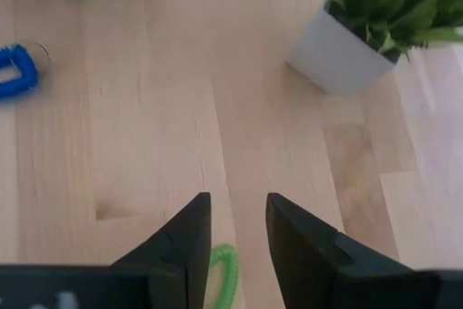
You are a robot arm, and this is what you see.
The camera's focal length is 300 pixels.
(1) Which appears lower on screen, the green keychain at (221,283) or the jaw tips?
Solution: The green keychain at (221,283)
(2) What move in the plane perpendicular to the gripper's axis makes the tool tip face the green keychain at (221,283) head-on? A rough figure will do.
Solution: Left: 0 centimetres; down: 9 centimetres
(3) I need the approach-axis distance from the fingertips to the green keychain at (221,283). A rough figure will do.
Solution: Roughly 7 centimetres
